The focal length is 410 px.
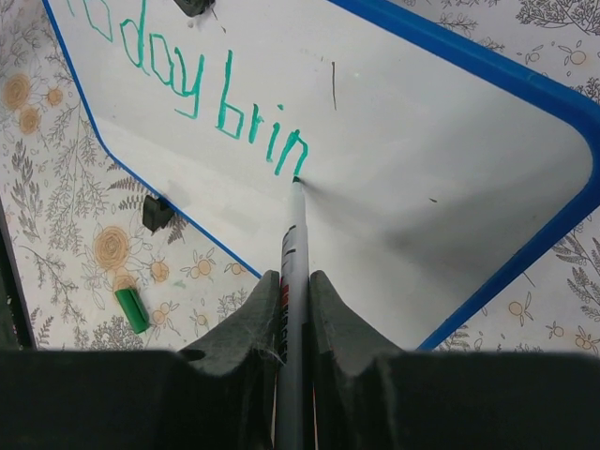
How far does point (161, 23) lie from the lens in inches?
7.28

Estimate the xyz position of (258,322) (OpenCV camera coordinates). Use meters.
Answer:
(-0.010, 0.023, 0.095)

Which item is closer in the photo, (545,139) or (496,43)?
(545,139)

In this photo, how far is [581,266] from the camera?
25.5 cm

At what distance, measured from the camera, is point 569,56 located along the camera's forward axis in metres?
0.270

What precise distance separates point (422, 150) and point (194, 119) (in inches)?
5.23

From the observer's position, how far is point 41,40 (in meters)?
0.422

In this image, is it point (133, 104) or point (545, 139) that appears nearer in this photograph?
point (545, 139)

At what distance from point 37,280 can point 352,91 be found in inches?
15.16

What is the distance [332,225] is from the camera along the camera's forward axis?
0.197 metres

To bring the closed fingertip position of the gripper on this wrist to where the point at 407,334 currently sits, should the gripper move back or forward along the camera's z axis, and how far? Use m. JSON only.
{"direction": "forward", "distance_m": 0.064}

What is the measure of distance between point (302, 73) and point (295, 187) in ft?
0.166

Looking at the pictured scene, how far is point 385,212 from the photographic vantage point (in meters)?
0.166

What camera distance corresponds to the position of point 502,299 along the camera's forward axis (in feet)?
0.874

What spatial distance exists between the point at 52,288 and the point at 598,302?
17.42 inches

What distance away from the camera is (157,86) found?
22.3 cm

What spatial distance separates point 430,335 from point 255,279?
0.515 ft

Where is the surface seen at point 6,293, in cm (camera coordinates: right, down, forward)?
(-29.3, 6.9, 39.6)

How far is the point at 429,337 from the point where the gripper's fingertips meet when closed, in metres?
0.091

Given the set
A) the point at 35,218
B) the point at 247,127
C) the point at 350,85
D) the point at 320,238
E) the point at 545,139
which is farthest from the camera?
the point at 35,218

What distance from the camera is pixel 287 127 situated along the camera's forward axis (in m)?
0.173

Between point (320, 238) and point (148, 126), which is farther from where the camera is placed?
point (148, 126)

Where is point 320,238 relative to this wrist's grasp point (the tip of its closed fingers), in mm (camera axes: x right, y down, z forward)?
(12, -13, 63)

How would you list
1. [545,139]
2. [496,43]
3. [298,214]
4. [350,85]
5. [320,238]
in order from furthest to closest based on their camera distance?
[496,43], [320,238], [298,214], [350,85], [545,139]

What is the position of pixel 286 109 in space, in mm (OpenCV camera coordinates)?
(-6, -47, 166)

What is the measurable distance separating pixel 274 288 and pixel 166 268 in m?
0.247

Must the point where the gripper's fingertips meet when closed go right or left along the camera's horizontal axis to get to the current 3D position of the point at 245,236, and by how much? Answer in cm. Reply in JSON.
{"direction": "left", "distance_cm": 3.5}
